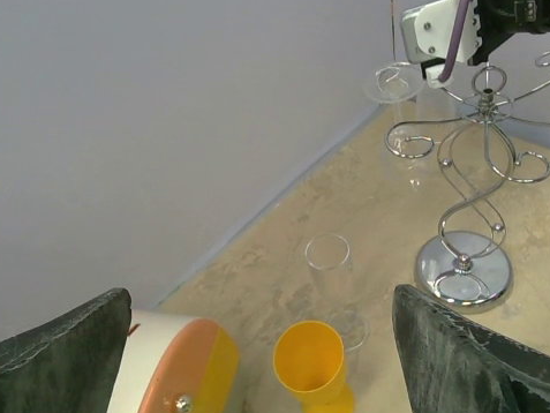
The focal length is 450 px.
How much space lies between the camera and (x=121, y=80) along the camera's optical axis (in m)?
0.614

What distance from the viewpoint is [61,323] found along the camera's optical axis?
0.110 m

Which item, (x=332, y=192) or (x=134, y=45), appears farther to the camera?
(x=332, y=192)

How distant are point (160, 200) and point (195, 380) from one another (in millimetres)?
337

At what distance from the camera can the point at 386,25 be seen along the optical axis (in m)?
0.967

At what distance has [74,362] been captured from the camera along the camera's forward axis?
10.8cm

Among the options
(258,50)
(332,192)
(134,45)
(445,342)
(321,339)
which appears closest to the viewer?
(445,342)

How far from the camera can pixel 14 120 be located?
544 mm

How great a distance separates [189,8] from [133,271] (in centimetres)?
42.3

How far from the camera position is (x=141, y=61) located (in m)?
0.624

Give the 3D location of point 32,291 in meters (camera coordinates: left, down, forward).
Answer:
(0.349, 0.122, 0.645)

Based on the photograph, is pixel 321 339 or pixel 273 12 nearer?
pixel 321 339

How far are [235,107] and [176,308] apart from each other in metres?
0.365

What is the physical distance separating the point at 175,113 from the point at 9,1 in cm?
25.4

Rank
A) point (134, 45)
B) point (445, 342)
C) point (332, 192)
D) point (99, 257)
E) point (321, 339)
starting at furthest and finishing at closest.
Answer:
point (332, 192) > point (99, 257) > point (134, 45) > point (321, 339) > point (445, 342)

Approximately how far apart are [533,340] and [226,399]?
1.418 feet

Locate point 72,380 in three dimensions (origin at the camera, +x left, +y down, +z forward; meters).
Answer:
(0.049, 0.042, 0.107)

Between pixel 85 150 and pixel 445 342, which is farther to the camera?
pixel 85 150

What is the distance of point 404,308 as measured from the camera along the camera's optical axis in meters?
0.134

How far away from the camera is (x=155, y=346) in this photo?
18.09 inches

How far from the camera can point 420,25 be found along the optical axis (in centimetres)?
37.2

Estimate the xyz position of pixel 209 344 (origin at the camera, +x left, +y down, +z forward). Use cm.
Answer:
(7.7, 16.1, 52.1)

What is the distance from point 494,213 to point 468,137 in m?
0.208
